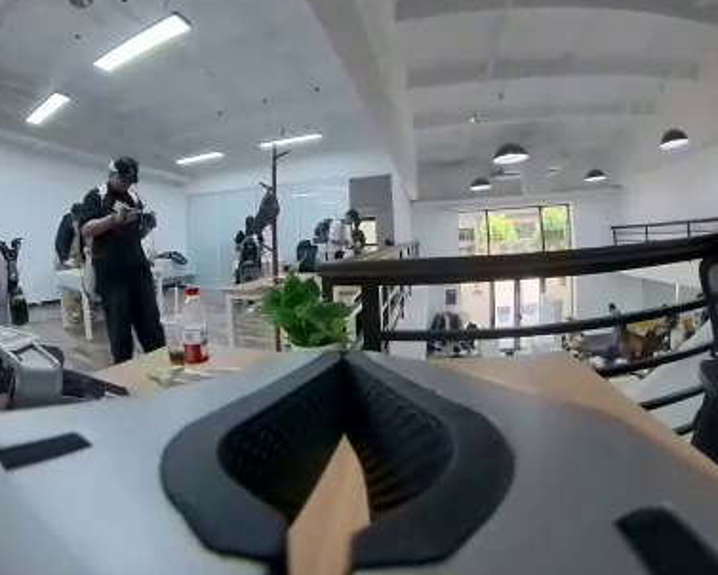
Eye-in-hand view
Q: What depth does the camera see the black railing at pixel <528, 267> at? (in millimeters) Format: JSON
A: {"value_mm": 776}
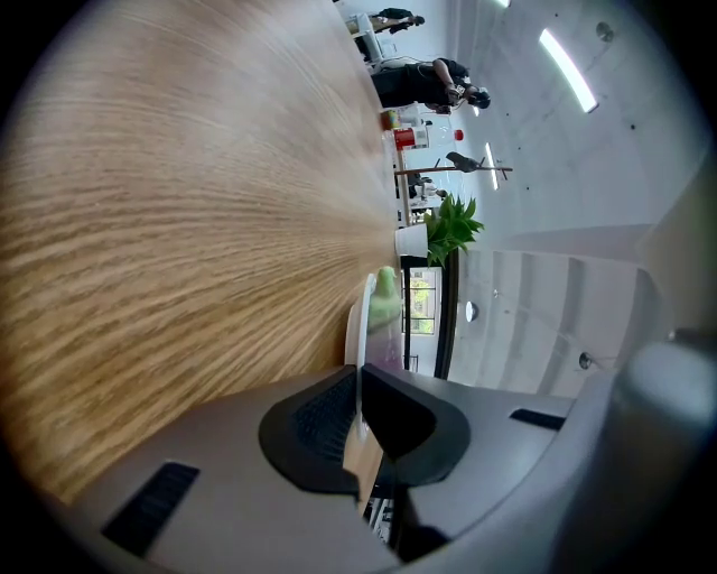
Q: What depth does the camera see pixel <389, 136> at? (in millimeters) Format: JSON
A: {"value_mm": 350}
